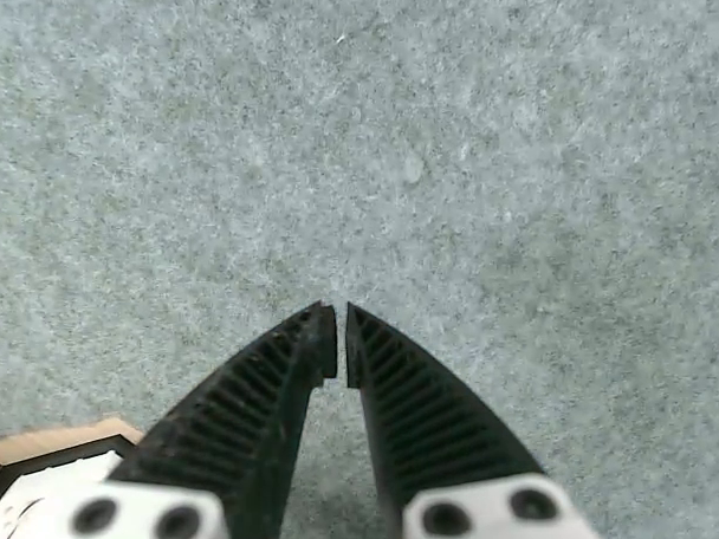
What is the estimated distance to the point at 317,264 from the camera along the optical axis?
23.7cm

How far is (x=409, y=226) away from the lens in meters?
0.235

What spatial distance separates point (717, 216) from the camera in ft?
0.811

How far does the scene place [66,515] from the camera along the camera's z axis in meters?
0.074

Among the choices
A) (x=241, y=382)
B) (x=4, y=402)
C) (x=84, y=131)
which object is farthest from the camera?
(x=4, y=402)

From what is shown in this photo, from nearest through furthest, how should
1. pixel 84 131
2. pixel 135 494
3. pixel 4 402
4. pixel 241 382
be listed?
pixel 135 494 < pixel 241 382 < pixel 84 131 < pixel 4 402

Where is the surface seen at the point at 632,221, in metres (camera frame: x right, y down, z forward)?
(0.122, -0.022, 0.244)

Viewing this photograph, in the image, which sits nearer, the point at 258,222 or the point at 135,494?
the point at 135,494

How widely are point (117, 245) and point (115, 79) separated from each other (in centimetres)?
6.7

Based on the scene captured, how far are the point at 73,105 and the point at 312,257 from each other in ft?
0.368

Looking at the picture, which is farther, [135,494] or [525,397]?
[525,397]

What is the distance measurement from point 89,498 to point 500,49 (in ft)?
0.684

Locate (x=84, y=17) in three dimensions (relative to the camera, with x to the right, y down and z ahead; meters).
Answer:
(-0.104, -0.095, 0.200)

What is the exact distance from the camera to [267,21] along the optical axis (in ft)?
0.674

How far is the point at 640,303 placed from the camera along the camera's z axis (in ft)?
0.843

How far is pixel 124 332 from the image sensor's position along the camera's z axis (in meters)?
0.239

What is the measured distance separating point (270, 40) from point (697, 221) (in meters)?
0.203

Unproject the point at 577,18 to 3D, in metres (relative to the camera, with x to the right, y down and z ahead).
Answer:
(0.087, -0.100, 0.215)

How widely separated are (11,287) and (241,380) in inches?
6.94

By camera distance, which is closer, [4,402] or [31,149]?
[31,149]

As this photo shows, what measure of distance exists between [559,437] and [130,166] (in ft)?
0.793

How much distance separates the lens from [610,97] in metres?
0.226

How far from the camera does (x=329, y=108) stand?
217mm
